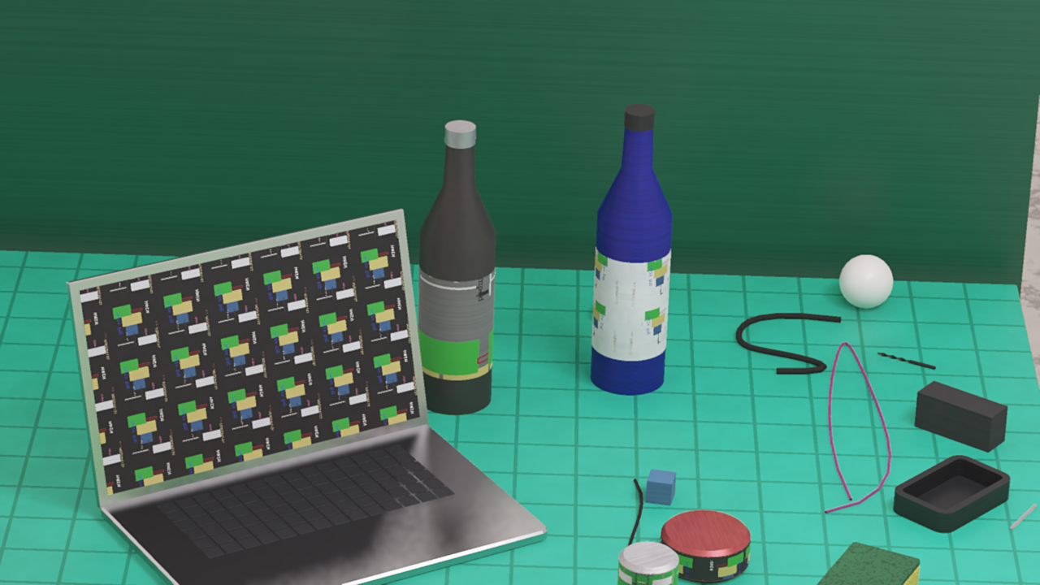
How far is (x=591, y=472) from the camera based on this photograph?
3.845 meters

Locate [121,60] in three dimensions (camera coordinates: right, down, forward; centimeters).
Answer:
(-42.6, -24.8, 419.2)

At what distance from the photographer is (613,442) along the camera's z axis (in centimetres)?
390.2

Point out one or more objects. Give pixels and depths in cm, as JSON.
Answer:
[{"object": "block", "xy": [960, 416], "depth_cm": 391.0}]

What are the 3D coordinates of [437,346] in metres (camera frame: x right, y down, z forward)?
(-0.082, 0.054, 3.913)

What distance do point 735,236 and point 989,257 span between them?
278mm

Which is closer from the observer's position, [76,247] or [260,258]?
[260,258]

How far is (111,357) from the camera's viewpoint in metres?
3.716

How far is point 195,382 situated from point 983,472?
0.774 metres

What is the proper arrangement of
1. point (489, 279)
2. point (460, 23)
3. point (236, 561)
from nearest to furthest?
point (236, 561), point (489, 279), point (460, 23)

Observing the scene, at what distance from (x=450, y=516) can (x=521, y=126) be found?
2.054 ft

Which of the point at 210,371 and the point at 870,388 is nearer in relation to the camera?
the point at 210,371

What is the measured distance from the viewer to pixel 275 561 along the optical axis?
364.9 cm

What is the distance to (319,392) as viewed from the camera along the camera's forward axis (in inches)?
150.91

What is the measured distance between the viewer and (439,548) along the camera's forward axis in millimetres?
3681

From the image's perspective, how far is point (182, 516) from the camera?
371.8 centimetres

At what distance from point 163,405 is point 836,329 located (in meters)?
0.782

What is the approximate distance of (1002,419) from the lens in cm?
390.8
